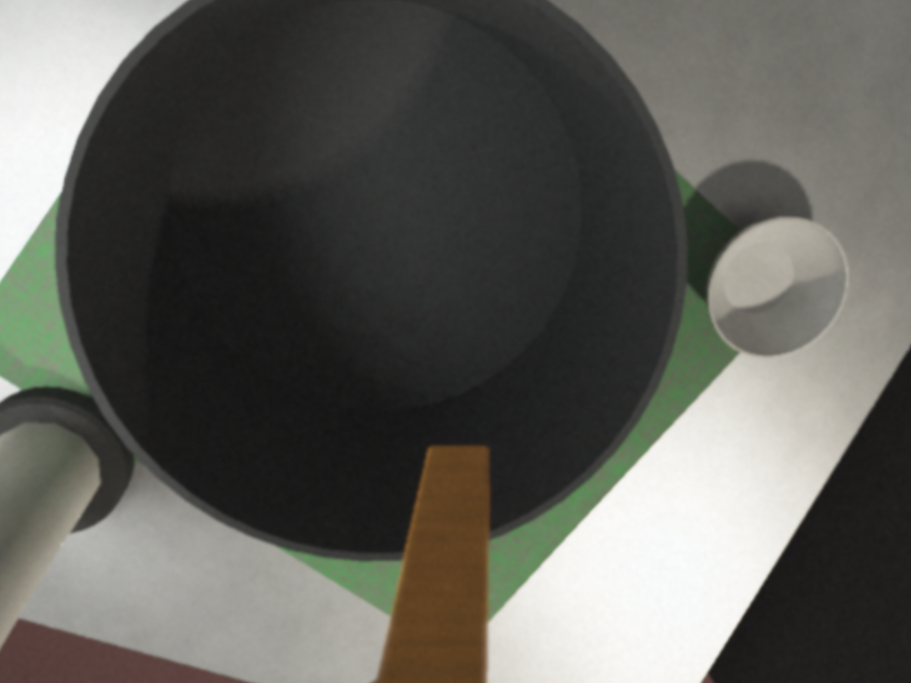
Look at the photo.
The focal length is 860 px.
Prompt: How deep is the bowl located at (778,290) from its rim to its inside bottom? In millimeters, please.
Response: 28

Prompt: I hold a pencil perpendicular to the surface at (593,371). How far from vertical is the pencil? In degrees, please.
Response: 89

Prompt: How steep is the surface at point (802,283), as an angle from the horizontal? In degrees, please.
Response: 41

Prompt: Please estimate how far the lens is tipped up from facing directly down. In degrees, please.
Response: 19

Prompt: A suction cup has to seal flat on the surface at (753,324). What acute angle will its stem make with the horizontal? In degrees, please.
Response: 47

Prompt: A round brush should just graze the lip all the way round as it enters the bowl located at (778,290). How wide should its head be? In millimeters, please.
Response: 81

